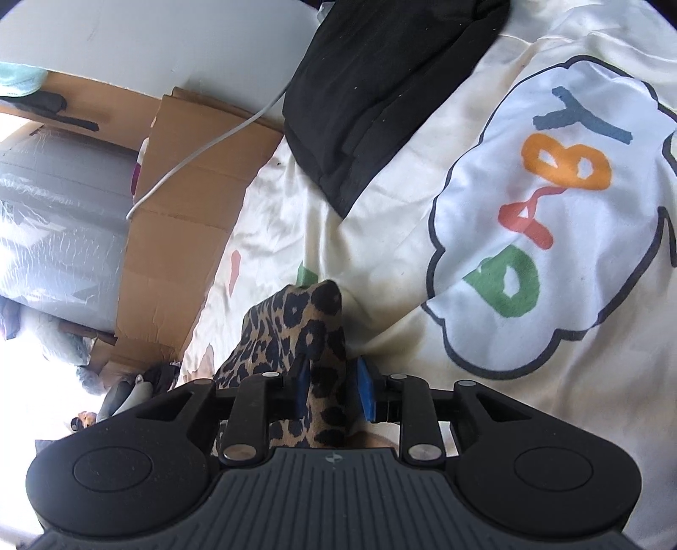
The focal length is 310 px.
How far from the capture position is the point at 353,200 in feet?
0.785

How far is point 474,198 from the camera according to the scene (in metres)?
0.140

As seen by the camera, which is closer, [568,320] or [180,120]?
[568,320]

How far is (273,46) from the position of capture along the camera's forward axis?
35.7cm

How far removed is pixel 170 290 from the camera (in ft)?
2.247

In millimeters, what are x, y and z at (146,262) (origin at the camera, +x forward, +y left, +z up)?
(605, 422, 56)

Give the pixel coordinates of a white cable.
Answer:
(203, 148)

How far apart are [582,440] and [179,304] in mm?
816

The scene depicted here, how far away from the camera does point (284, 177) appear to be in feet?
1.203

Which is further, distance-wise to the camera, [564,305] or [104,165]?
[104,165]

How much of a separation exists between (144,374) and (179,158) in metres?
0.756

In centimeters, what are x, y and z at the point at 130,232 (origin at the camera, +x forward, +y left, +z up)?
(53.5, 42.0, 11.3)

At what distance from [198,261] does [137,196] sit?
0.671 ft

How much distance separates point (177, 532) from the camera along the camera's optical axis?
33 mm

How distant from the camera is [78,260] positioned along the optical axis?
599 millimetres

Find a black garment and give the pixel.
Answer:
(381, 85)

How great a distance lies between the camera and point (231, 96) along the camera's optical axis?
0.398m

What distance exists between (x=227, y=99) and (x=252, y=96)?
1.58 inches

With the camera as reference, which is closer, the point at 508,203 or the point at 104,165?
the point at 508,203
